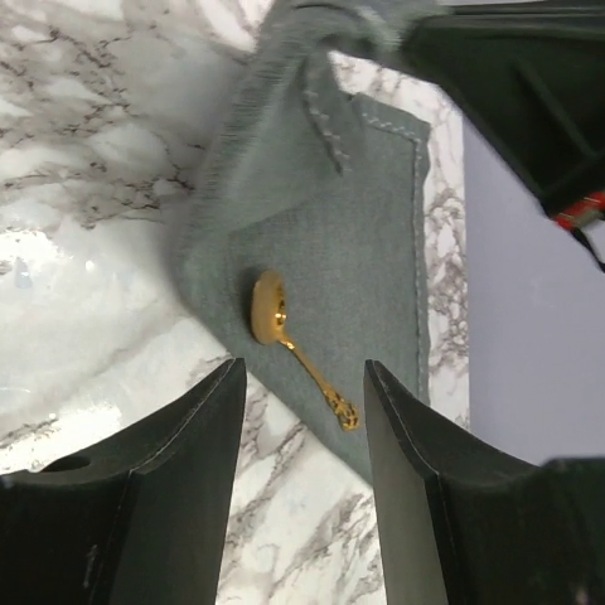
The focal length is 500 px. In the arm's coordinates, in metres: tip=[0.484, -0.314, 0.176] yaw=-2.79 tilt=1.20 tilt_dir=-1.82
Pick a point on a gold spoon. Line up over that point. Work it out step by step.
Gold spoon: pixel (269, 314)
Spot straight below the gripper: (58, 349)
Error right in the image ≈ 0.124 m
Error up in the image ≈ 0.016 m
Image right, in the arm's axes = (cos(yaw), sin(yaw)) = (cos(-2.79), sin(-2.79)) = (-0.939, -0.344)
Image up, in the arm's axes = (-sin(yaw), cos(yaw)) = (0.344, -0.939)
Move = error right × image right + error up × image up = 0.124 × (-0.939, -0.344) + 0.016 × (0.344, -0.939) = (-0.111, -0.058) m
New position = tip + move = (0.484, -0.314) + (-0.111, -0.058) = (0.373, -0.372) m
Length of the move = √((-0.111)² + (-0.058)²) = 0.125 m
Lined up already (within 0.02 m)? 0.125 ≥ 0.02, so no
